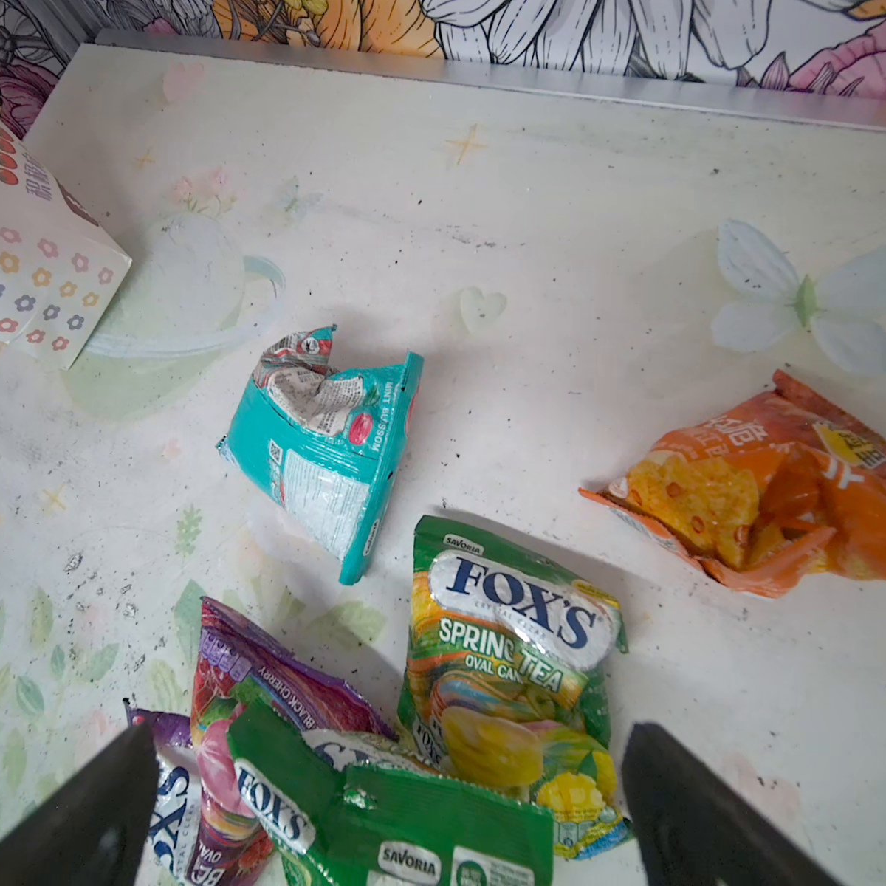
If a crop mistakenly cut the orange packet at pixel 776,493 out of the photo, which half was kept, right or left?
Left
A crop window is centered on the green packet at pixel 372,822. To re-center it on the orange packet at pixel 776,493, which way should it slide, right or left?
Right
A curtain is raised over the photo from its bottom edge. Which of the teal packet at pixel 313,441 or the green packet at pixel 372,822 gets covered first?
The green packet
